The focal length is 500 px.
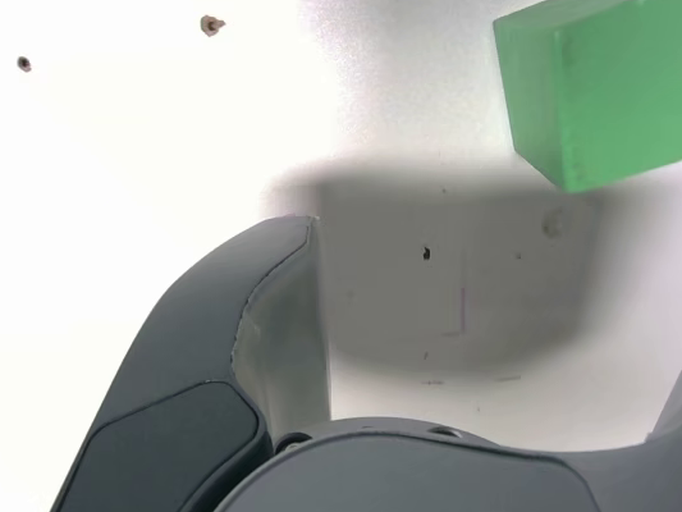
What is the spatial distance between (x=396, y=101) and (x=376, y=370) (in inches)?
4.14

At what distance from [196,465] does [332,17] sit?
0.12 metres

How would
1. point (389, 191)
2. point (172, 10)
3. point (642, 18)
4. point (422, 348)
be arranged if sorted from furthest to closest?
1. point (422, 348)
2. point (389, 191)
3. point (172, 10)
4. point (642, 18)

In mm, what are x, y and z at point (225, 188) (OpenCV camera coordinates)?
(-38, -22, 164)

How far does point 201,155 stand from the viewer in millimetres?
158

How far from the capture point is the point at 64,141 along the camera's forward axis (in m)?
0.15

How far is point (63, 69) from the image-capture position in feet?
0.47

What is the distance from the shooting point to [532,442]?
224mm

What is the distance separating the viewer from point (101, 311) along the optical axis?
0.18 metres

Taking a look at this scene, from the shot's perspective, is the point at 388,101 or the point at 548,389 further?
the point at 548,389

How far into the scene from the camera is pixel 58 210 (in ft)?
0.54

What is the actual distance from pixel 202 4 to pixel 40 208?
87 millimetres

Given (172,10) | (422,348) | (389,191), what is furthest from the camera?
(422,348)

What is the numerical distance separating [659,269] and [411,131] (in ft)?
0.34

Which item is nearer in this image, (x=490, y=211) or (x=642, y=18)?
(x=642, y=18)

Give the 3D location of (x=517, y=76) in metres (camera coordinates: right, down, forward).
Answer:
(0.047, -0.048, 0.138)

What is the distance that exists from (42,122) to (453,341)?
0.16m

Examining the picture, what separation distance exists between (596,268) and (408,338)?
7.2 centimetres

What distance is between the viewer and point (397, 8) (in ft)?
0.46

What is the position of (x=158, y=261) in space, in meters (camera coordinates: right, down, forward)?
(-0.066, 0.002, 0.175)

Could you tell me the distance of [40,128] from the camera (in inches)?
5.98

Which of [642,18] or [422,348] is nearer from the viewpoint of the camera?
[642,18]

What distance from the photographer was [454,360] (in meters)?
0.20
